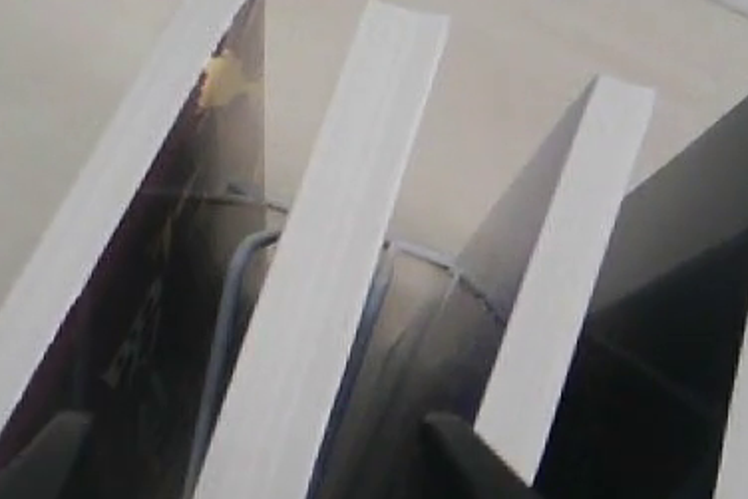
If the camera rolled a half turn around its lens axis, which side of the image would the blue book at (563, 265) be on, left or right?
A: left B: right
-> A: left
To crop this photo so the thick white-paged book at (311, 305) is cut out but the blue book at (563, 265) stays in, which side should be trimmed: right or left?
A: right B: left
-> B: left
